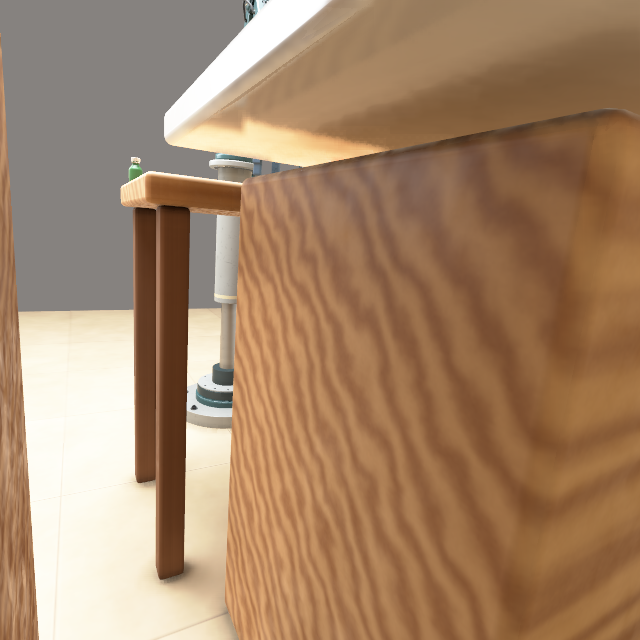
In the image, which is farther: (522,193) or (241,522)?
(241,522)

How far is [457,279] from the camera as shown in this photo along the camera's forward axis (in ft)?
0.945

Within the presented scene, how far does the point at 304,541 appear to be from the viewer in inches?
19.79

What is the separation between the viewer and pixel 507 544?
0.260 meters

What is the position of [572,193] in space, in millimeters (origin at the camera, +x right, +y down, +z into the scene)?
(129, -65, 220)

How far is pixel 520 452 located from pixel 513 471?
0.014 meters

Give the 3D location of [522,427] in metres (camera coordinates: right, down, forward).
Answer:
(0.118, 0.062, 0.249)

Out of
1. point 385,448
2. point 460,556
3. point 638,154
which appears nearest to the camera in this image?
point 638,154

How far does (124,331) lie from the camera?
2686 mm

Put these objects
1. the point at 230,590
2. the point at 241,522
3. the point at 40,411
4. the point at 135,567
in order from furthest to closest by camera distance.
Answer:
1. the point at 40,411
2. the point at 135,567
3. the point at 230,590
4. the point at 241,522

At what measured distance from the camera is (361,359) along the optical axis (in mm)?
389

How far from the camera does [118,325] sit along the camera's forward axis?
2.820 m

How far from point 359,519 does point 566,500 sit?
20.0 centimetres

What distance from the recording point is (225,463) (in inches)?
51.06

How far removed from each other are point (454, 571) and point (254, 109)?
0.433 meters

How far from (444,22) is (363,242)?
18.0 cm

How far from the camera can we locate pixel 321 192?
443mm

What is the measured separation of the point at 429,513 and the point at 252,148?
1.778ft

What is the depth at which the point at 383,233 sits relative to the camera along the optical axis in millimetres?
356

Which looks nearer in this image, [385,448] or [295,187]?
[385,448]

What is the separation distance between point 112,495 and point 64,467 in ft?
0.709

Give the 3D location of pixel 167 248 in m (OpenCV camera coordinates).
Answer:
(-0.258, -0.121, 0.725)

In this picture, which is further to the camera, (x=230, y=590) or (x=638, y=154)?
(x=230, y=590)
